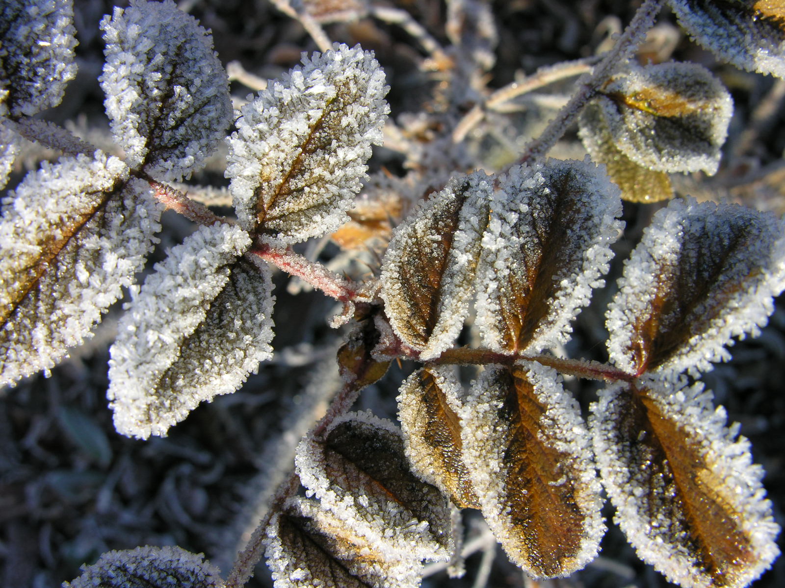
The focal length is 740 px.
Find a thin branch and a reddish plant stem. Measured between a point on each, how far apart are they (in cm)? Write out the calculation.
Thin branch: pixel (520, 90), depth ≈ 10.4 cm
Reddish plant stem: pixel (308, 271), depth ≈ 7.5 cm
Difference in the image plane ≈ 3.7 cm
Depth difference = 10.4 - 7.5 = 2.9 cm
Straight-line distance = √(difference in the image plane² + depth difference²) = √(3.7² + 2.9²) = 4.7 cm
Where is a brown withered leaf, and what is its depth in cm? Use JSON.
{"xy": [532, 469], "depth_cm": 7.1}
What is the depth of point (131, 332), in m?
0.066
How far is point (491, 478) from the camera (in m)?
0.070
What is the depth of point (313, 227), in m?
0.073
